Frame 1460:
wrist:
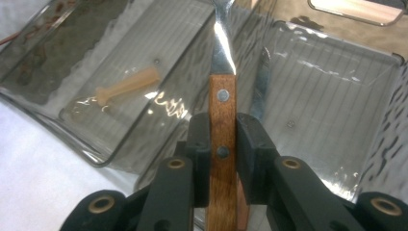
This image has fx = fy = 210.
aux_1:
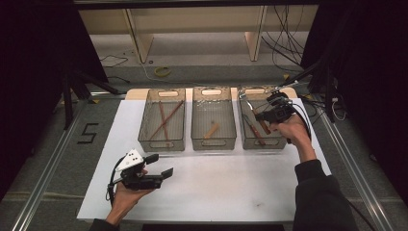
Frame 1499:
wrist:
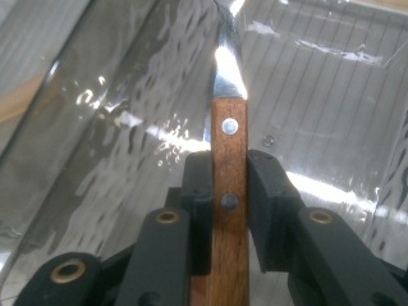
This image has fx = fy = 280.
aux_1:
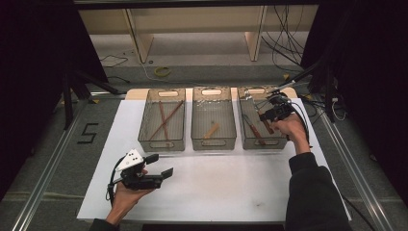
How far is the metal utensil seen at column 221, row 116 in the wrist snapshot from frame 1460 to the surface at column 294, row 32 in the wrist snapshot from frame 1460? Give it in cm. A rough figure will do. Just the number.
23
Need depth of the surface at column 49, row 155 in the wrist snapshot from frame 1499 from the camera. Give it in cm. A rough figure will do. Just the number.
15
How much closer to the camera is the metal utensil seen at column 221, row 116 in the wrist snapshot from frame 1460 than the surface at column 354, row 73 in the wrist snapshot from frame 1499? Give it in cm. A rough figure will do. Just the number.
11
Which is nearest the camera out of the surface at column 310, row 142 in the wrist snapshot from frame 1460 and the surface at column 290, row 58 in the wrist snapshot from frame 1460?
surface at column 310, row 142 in the wrist snapshot from frame 1460
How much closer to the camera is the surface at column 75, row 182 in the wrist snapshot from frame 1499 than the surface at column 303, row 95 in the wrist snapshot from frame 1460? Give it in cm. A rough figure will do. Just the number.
10
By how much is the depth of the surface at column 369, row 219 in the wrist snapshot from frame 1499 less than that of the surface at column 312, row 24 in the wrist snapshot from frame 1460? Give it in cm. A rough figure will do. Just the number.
9
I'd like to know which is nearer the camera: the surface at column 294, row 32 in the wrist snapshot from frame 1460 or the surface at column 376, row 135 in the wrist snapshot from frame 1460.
surface at column 376, row 135 in the wrist snapshot from frame 1460
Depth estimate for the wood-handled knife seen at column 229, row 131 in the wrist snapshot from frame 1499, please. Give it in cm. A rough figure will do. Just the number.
9
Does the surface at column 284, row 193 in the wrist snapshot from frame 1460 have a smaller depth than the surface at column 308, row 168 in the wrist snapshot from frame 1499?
yes
